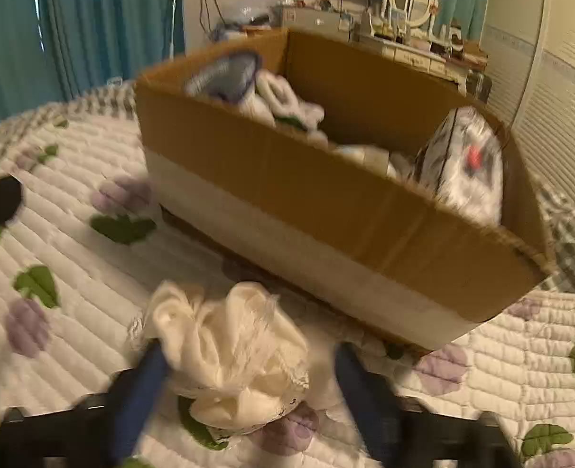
Prompt: How big is the depth gap between point (455, 345) and point (239, 120)? Report lengths in millimeters. Just the number.
Response: 70

Prompt: How big is the depth gap between point (490, 384) and point (384, 398)? Report lengths in millimeters. Just the number.
Response: 77

Prompt: Camera-to-point (41, 270) range? Report lengths in millimeters. Just the number.
Response: 150

Prompt: From the camera, how far is point (197, 198)? Report lengths in millimeters. Just the number.
Response: 152

Prompt: Checking: how far is point (423, 298) from my camera right now? Report lengths in millimeters. Just the number.
Response: 122

Prompt: How much distance lies between point (490, 384) and point (423, 298), point to point? Report lengths in millimeters. Just the number.
Response: 118

